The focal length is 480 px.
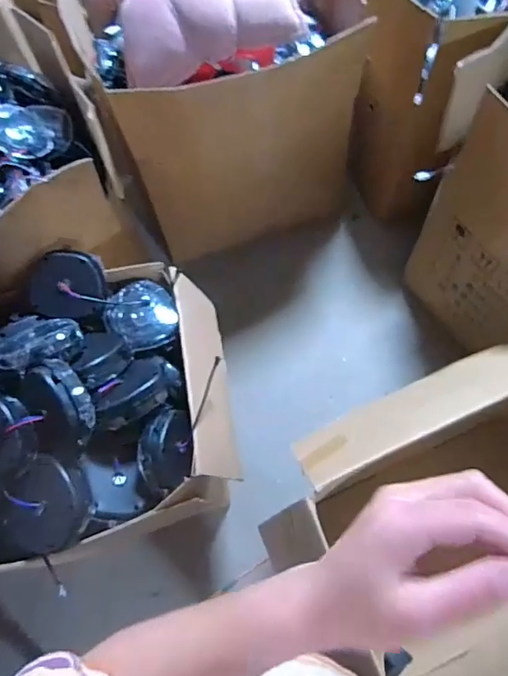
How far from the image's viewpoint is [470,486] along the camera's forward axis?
0.704 feet

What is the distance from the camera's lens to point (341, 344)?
169.3 centimetres

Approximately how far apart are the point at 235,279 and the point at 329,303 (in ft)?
1.108

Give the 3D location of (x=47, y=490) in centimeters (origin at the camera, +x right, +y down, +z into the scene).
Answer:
(-33.9, 24.8, 83.0)

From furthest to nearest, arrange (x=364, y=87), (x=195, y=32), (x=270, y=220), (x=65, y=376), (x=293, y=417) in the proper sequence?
(x=293, y=417)
(x=270, y=220)
(x=364, y=87)
(x=195, y=32)
(x=65, y=376)

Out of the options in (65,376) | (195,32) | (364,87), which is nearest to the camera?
(65,376)

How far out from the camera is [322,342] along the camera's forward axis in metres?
1.697

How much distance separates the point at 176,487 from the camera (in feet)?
2.765

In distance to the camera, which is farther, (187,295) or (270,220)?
(270,220)

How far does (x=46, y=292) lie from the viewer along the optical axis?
98.2 cm

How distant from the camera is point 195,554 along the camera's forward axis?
1292 millimetres

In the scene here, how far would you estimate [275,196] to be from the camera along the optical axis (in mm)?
1506

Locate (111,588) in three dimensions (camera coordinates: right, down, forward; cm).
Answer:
(-33.3, 58.7, 119.2)

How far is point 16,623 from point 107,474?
1.786 ft

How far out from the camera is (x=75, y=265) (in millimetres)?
961

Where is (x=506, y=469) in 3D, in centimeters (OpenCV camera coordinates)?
(59.7, 30.8, 112.2)

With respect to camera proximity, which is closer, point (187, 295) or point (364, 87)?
point (187, 295)

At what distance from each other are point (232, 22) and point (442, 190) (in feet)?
2.149

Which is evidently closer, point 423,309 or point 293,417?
point 423,309

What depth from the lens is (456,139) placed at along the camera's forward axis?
42.36 inches

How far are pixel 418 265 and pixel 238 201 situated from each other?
588 mm

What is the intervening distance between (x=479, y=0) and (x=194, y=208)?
938mm

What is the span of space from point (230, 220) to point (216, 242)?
0.281 ft
